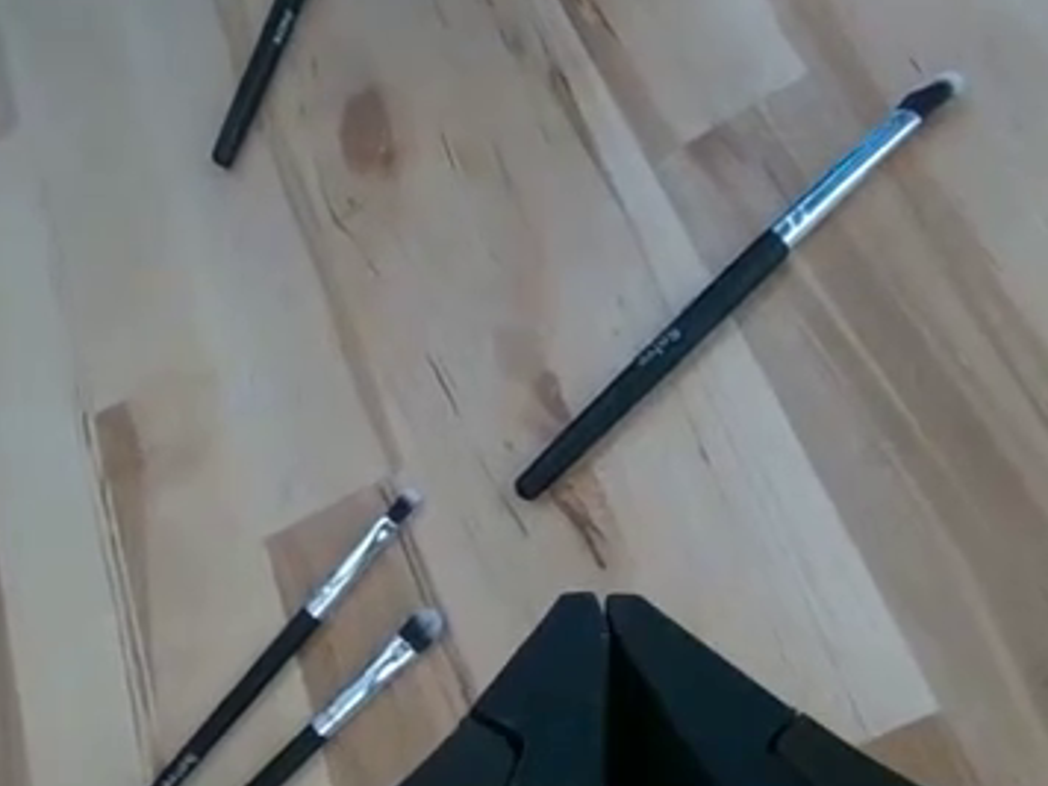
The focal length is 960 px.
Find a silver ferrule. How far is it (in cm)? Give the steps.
Position in the image: (890, 136)
Edges: (780, 239), (911, 112)
Apparent span = sqrt((911 - 780)^2 + (239 - 112)^2) = 182 px
True span ≈ 4.1 cm
Depth = focal length * true span / apparent span = 960 * 4.1 / 182 = 21.6 cm
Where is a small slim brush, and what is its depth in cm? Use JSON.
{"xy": [419, 637], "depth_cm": 22.6}
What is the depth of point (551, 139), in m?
0.252
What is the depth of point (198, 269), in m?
0.284
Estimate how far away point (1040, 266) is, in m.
0.200
